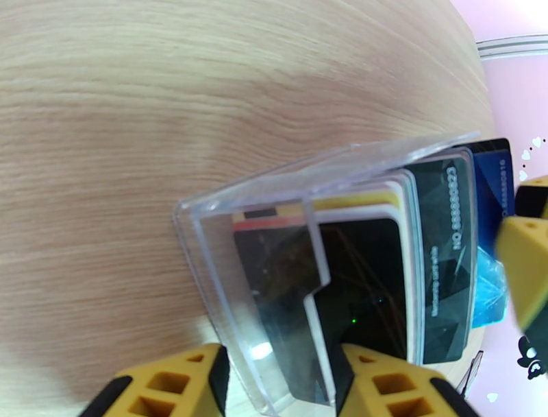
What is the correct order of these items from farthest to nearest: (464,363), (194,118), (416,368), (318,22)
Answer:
(464,363) → (318,22) → (194,118) → (416,368)

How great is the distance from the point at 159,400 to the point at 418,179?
0.089 meters

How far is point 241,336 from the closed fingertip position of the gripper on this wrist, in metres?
0.022

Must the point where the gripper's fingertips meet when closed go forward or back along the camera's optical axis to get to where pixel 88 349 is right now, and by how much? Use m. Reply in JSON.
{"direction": "back", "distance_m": 0.019}

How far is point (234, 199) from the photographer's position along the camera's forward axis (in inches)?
3.77

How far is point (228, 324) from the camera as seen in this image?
0.338 feet

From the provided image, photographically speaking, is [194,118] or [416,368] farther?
[194,118]

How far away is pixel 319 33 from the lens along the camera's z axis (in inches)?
4.91

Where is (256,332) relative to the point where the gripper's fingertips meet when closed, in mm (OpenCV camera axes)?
(-10, -1, 18)

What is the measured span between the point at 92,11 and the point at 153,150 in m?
0.061

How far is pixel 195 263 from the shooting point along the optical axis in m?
0.095

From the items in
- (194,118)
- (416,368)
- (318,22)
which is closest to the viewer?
(416,368)

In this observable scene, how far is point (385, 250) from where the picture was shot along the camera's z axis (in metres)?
0.070

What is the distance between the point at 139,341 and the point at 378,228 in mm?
84

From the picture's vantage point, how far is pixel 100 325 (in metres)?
0.075

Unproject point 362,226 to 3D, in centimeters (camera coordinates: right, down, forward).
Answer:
(2.2, 0.3, 7.1)

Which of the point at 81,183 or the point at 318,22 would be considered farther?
the point at 318,22

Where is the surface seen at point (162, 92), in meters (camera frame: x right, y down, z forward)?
(-0.038, -0.040, 0.084)

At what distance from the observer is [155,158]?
0.281 ft

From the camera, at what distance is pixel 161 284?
0.088 m

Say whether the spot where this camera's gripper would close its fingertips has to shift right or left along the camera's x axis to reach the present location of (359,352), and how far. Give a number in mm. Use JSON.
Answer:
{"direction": "right", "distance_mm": 23}

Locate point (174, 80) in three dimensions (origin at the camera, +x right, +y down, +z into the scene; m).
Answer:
(-0.035, -0.046, 0.087)

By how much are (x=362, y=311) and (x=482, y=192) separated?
0.070 metres

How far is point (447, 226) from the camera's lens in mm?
76

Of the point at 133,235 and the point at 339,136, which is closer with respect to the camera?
the point at 133,235

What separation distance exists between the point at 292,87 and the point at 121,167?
0.254ft

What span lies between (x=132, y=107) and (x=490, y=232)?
0.466 ft
